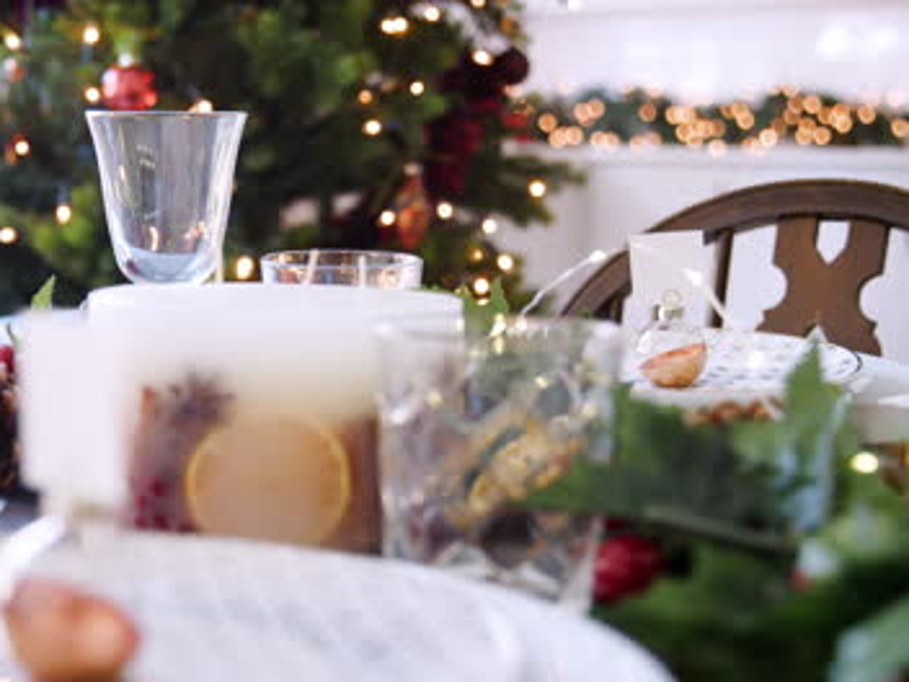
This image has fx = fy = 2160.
In three-dimensional space, how far apart are the glass tumbler at column 494, row 445 and the crystal wine glass at column 166, row 189, in inches? Roughly is fine. Leave out the unit.
16
Width of the dried orange slice on candle at column 269, row 481 greater than 5.1 in? (yes/no)
no
Before I do anything, I need to know how wide the crystal wine glass at column 166, row 189 is. I need it in inches. Roughly is fine. Leave out the unit.
4
From this vantage point, how far off is the dried orange slice on candle at column 269, row 481, in inches? Roughly is fine. Leave out the unit.
33
Give me the width of the glass tumbler at column 494, row 445, please. I need it in inches. Roughly is fine. Leave out the unit.
3
depth from camera for the glass tumbler at column 494, row 445
I need it in inches. Roughly is fine. Leave out the unit.
32
At what distance from the camera does the crystal wine glass at column 166, row 189 appear, in inches? Roughly is fine. Leave out the unit.
46
